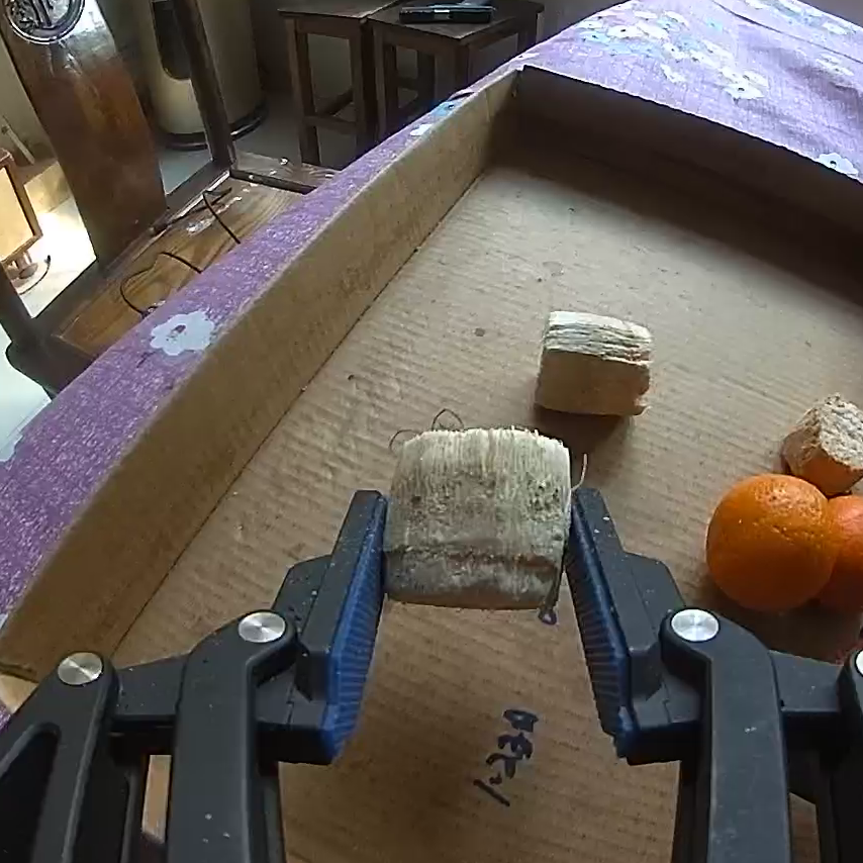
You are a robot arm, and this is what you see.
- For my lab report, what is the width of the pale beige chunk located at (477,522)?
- About 0.032m
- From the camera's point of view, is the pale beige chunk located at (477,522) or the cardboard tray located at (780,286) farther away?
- The cardboard tray
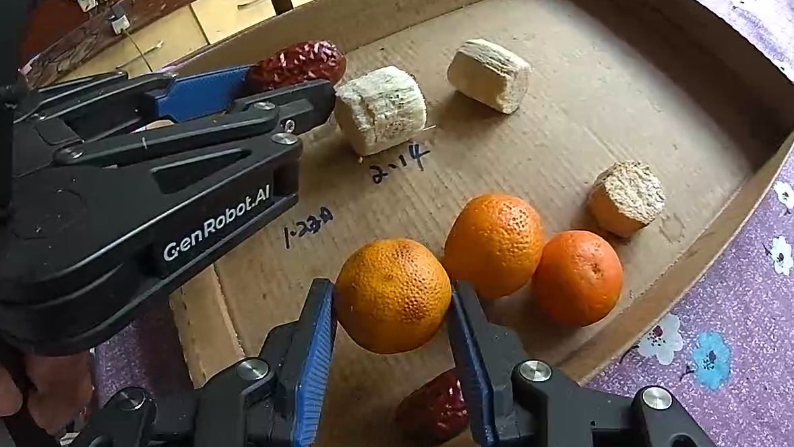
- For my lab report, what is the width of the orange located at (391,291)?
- About 0.032m
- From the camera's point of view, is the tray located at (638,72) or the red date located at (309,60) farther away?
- The tray
